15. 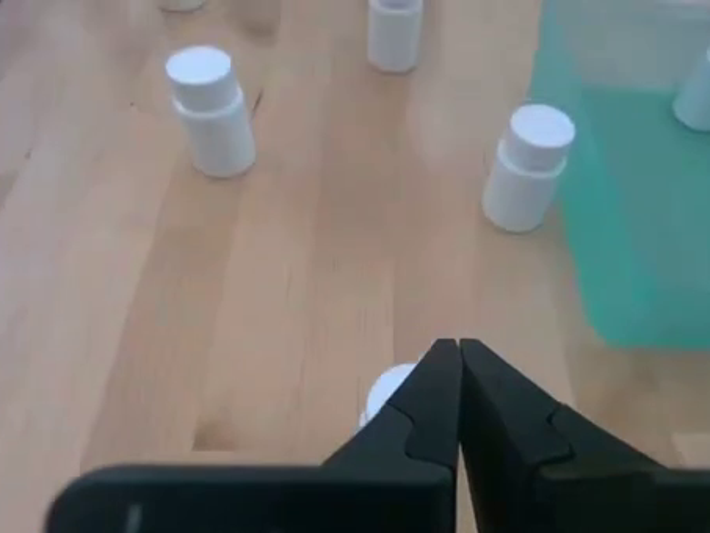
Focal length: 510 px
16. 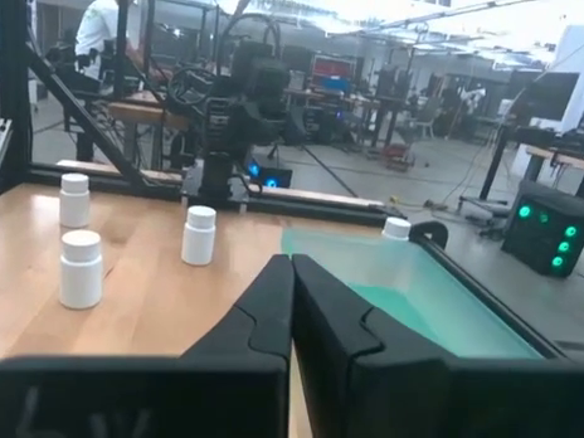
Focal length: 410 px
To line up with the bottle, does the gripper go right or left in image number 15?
right
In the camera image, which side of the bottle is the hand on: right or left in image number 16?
right
